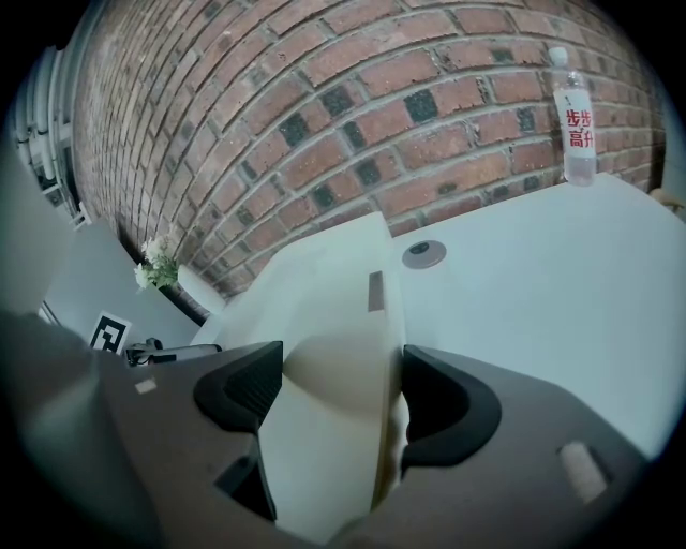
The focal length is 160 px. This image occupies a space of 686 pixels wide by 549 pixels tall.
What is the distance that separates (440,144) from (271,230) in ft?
1.12

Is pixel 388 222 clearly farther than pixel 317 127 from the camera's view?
Yes

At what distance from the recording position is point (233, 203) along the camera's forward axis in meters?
0.29

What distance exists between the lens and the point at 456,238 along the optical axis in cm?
19.7

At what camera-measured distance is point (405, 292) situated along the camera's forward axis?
18.3 cm

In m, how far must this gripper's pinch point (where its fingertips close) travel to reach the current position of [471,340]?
0.11

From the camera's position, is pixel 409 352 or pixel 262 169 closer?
pixel 409 352

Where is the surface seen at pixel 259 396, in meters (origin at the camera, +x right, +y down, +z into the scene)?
(-0.039, 0.060, 0.061)

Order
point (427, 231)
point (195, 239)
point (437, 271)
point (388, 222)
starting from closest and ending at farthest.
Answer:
point (437, 271), point (427, 231), point (388, 222), point (195, 239)

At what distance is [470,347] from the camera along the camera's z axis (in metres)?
0.10

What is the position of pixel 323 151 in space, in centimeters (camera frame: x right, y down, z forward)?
(-3.0, -18.0, 21.7)

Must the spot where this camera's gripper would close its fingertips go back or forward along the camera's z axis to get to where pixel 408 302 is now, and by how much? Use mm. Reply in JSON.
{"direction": "forward", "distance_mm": 63}

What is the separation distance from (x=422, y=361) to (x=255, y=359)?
75 millimetres

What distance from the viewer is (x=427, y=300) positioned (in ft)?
0.52

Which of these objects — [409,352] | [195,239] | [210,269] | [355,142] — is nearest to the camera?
[409,352]

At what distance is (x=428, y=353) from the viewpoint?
0.215 feet

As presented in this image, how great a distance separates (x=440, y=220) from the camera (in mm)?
255

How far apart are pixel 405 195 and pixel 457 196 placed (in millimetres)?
89

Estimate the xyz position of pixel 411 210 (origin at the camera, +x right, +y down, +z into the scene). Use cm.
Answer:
(11.6, -10.0, 25.6)

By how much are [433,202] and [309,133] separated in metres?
0.23

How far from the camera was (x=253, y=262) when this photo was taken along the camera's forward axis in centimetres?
39.7

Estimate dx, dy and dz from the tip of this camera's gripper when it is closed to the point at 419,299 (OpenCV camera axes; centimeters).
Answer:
(9.1, -2.0, 5.9)

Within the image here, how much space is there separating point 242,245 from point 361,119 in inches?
14.33

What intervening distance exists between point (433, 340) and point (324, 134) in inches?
11.54

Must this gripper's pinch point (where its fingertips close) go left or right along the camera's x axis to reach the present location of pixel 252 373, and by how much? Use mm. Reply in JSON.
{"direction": "left", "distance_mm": 32}

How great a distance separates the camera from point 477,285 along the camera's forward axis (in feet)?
0.45

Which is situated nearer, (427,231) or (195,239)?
(427,231)
